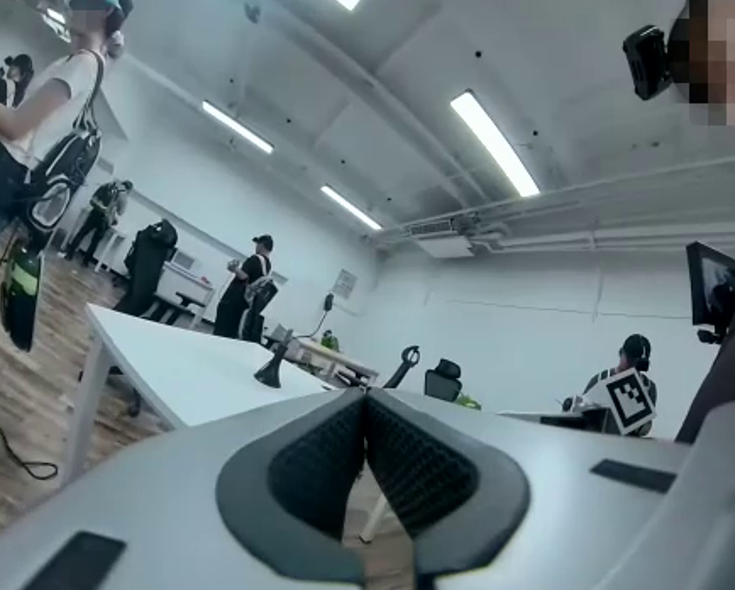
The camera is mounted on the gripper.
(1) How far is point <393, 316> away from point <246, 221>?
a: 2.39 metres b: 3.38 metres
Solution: b
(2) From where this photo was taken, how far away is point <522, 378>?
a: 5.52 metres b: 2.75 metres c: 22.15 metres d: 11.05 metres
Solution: b
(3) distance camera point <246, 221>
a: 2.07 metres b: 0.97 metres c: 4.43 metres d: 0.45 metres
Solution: c
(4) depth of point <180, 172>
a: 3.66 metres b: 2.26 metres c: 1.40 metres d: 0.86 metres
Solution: a
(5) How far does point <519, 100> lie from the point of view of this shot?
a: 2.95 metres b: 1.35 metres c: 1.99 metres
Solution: c
